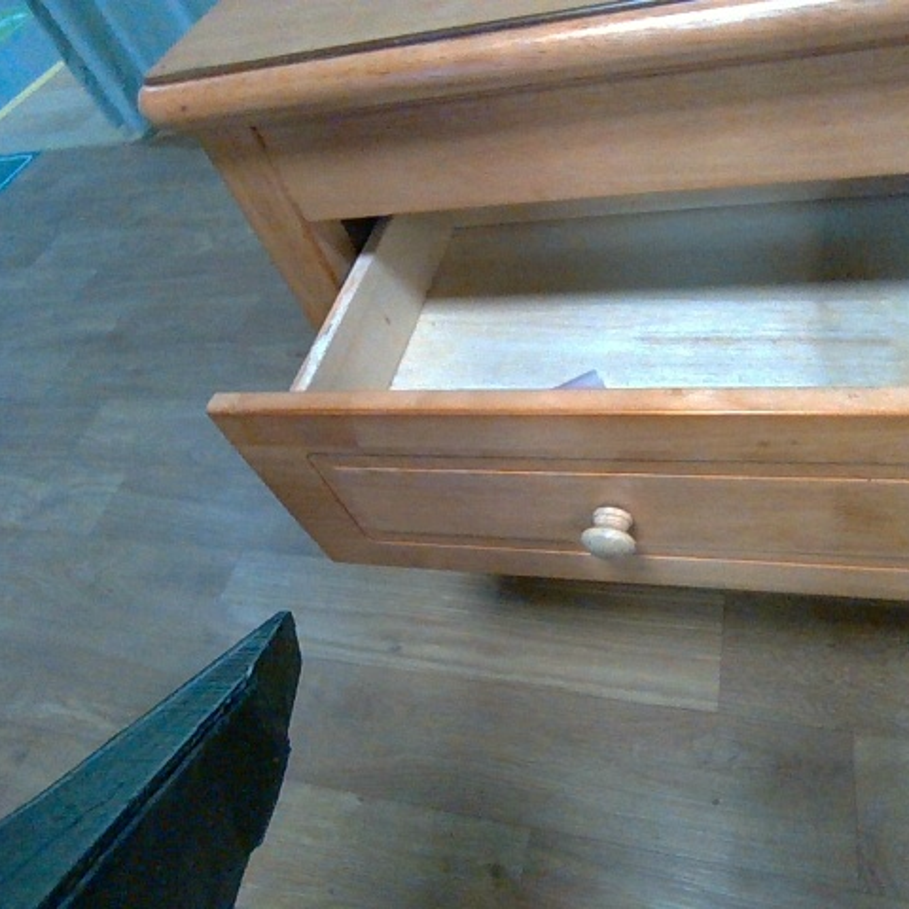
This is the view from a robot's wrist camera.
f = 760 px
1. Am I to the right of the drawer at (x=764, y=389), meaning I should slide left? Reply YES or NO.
NO
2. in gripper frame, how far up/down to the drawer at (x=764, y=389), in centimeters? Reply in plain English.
It's 5.0 centimeters down.
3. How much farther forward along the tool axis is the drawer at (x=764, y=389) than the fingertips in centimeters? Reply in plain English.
18.9 centimeters more.
